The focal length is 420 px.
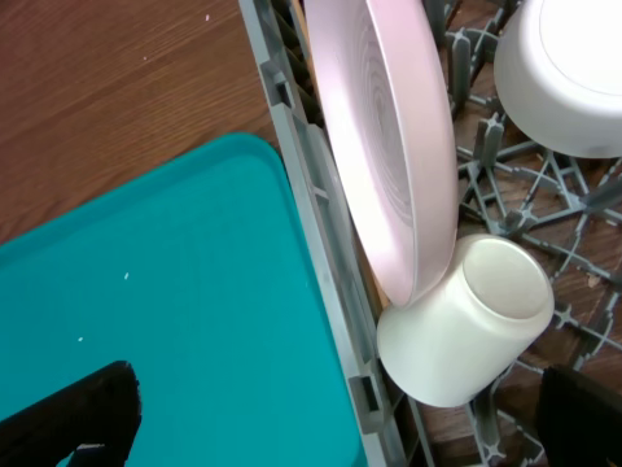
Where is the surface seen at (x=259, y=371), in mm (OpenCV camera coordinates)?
(-41, 113, 347)

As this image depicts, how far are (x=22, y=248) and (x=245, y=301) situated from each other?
0.833ft

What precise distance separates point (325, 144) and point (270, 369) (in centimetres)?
18.5

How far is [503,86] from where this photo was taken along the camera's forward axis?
24.4 cm

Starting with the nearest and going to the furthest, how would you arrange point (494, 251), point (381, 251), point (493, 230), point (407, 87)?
point (407, 87), point (494, 251), point (381, 251), point (493, 230)

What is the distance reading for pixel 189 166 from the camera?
1.247ft

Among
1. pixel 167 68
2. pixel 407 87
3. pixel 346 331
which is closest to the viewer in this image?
pixel 407 87

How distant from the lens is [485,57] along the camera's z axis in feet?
0.973

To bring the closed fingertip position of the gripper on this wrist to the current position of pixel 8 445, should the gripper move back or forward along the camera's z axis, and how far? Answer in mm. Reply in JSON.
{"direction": "back", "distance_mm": 32}

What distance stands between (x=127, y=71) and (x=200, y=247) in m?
0.199

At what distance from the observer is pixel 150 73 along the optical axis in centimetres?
41.8

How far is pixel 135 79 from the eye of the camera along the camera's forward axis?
16.67 inches

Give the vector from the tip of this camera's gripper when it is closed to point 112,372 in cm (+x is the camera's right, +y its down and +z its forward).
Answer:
(-4.7, -0.6, -0.6)

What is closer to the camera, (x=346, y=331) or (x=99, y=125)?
(x=346, y=331)

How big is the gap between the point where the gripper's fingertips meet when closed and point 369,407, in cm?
14.3

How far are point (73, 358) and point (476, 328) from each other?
38.3 cm

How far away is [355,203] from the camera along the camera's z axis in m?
0.266

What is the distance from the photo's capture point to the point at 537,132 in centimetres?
24.0

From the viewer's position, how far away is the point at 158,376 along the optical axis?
1.242ft

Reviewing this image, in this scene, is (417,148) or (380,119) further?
(380,119)

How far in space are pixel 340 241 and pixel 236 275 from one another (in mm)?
130

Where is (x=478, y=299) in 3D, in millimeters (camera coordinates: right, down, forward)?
(76, 30, 186)

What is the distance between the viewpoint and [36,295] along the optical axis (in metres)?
0.435

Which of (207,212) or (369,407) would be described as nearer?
(369,407)

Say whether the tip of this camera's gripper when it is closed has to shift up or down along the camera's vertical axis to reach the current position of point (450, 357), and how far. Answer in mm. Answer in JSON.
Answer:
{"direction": "down", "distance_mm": 25}

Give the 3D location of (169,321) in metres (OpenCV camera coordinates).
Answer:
(-0.125, 0.077, 0.380)

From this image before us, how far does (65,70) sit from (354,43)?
363mm
